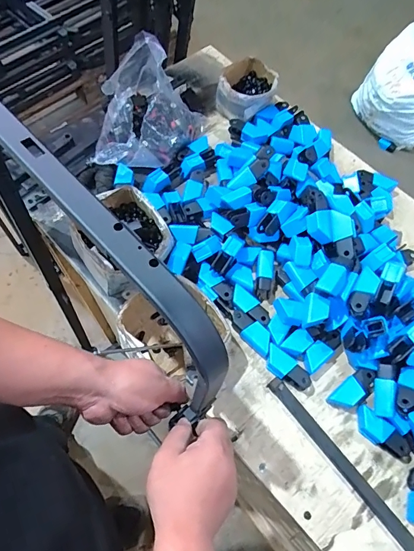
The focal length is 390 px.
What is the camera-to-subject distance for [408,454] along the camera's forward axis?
0.57m

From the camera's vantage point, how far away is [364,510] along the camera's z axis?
1.794 feet

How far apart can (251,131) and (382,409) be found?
1.934ft

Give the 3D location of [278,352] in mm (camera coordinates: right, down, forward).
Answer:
(116, 124, 628)

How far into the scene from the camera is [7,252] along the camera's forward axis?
1.51 meters

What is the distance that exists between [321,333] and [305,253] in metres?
0.14

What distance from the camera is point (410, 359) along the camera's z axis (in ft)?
1.92

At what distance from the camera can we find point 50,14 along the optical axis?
5.741ft

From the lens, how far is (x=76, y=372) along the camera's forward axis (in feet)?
1.30

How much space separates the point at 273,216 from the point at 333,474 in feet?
1.35

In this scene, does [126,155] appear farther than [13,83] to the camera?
No

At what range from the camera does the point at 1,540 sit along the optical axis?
0.24m

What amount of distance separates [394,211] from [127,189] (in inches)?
21.36

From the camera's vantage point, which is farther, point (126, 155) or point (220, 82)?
point (220, 82)

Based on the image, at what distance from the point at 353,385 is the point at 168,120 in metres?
0.60

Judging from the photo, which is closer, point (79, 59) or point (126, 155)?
point (126, 155)

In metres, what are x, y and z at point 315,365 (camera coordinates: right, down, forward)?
(0.175, 0.144, 0.623)

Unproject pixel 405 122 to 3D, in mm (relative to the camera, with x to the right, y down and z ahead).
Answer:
(969, -746, 1892)

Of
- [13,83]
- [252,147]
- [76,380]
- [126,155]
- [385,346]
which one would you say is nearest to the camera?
[76,380]

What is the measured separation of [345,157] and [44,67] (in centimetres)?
140.4

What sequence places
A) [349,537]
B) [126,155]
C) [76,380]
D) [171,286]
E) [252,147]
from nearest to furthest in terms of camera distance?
1. [171,286]
2. [76,380]
3. [349,537]
4. [126,155]
5. [252,147]

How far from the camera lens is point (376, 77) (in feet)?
6.02

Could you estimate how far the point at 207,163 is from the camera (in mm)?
797
